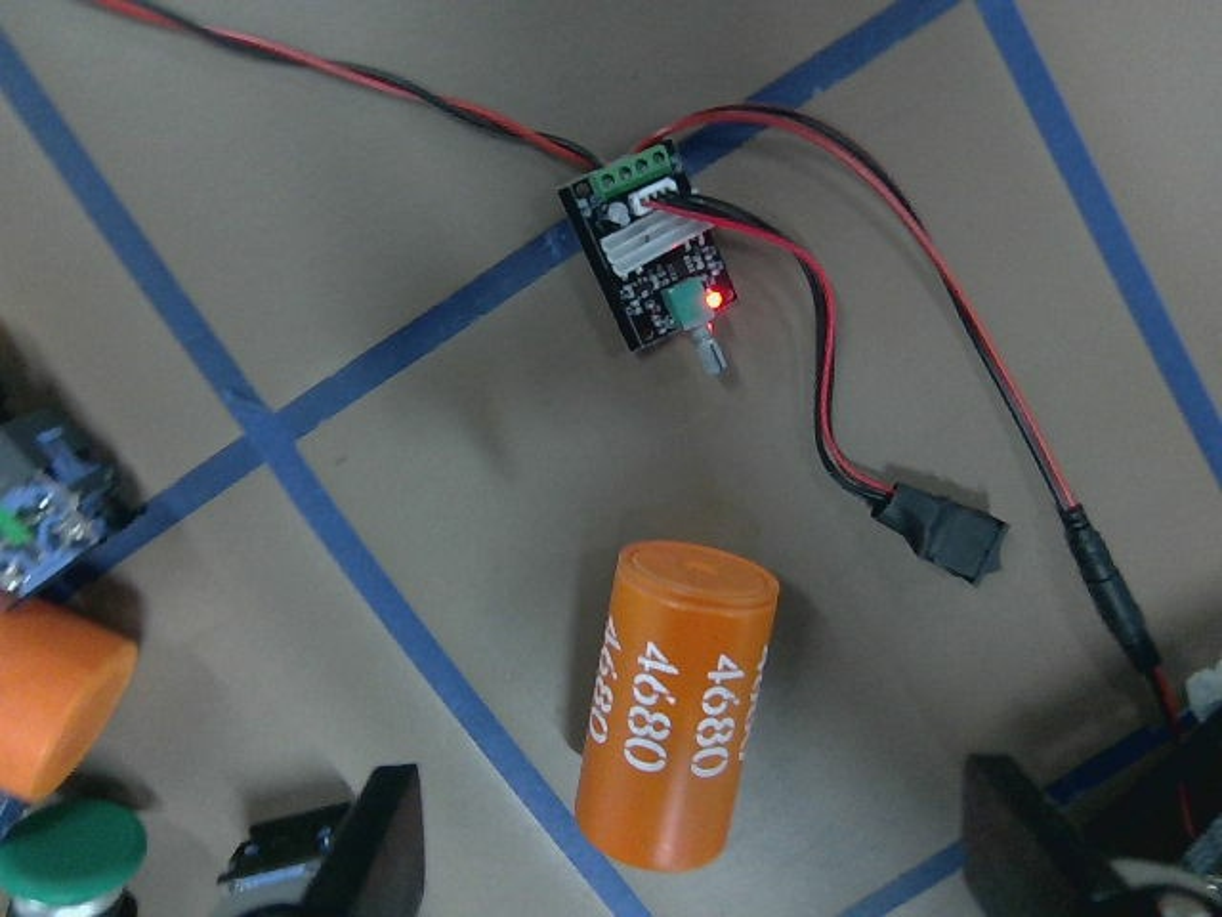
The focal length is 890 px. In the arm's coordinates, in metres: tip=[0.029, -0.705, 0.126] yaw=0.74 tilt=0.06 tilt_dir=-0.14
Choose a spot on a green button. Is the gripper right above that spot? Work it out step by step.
Green button: pixel (69, 854)
Where the gripper would land: (654, 636)
Error right in the picture ≈ -0.169 m
Error up in the picture ≈ -0.065 m
Picture right, in the arm's axes = (cos(yaw), sin(yaw)) = (cos(0.74), sin(0.74)) = (0.738, 0.674)
Picture up, in the arm's axes = (-sin(yaw), cos(yaw)) = (-0.674, 0.738)
Move = error right × picture right + error up × picture up = -0.169 × (0.738, 0.674) + (-0.065) × (-0.674, 0.738) = (-0.081, -0.162) m
Target = tip + move = (0.029, -0.705) + (-0.081, -0.162) = (-0.052, -0.867) m
Distance to move = √((-0.081)² + (-0.162)²) = 0.181 m
Lined up (within 0.02 m)? 0.181 ≥ 0.02, so no
